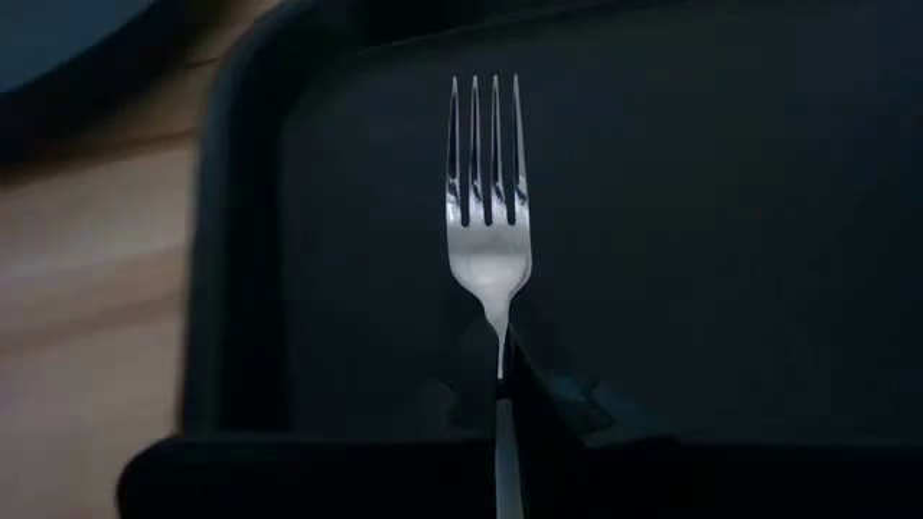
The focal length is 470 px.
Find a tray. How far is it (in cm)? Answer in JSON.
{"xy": [718, 304], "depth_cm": 13.1}
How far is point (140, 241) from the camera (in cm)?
15.3
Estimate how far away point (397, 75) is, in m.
0.174
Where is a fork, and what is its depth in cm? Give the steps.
Position in the image: (488, 244)
Edge pixels: (448, 230), (528, 225)
Size in pixels = sqrt((528 - 448)^2 + (230 - 225)^2) = 80 px
Actual size: about 2.1 cm
Depth = focal length * actual size / size in pixels = 470 * 2.1 / 80 = 12.3 cm
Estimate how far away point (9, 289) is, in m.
0.147
